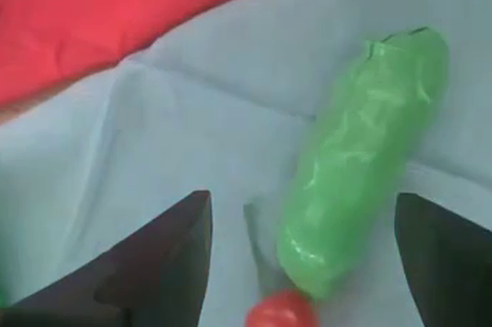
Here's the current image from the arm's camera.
[request] Which vertical edge of the picture, left or right, is furthest from the long green toy pea pod?
[reply] left
[request] Which border of the frame, right or left, lies nearest the long green toy pea pod?
[reply] right
